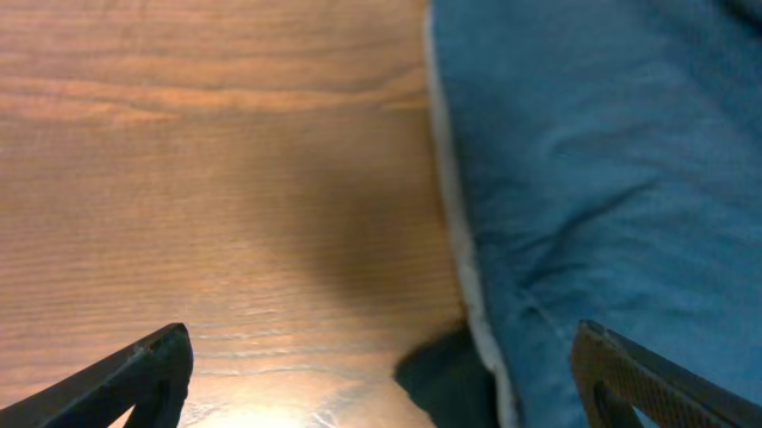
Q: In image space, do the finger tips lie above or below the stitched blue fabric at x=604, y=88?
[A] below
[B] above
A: [A] below
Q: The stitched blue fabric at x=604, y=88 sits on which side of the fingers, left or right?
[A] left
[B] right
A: [B] right
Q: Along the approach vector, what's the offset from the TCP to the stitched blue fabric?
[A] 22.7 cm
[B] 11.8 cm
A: [A] 22.7 cm
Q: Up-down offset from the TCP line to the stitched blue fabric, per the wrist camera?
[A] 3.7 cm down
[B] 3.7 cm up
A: [B] 3.7 cm up
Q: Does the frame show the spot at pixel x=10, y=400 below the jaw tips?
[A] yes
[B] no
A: [A] yes
